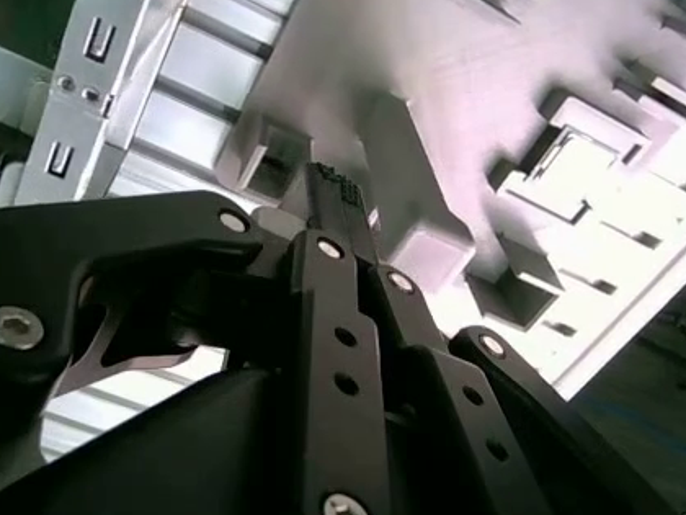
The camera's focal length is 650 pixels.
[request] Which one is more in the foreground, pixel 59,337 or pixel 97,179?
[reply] Pixel 59,337.
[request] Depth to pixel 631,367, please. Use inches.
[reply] About 63.9 inches.
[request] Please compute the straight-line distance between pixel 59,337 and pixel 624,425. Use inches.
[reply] About 74.4 inches.
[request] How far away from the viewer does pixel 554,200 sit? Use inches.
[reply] About 15.0 inches.
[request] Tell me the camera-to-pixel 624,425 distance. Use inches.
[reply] About 69.0 inches.
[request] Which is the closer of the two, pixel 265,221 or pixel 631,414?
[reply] Pixel 265,221.
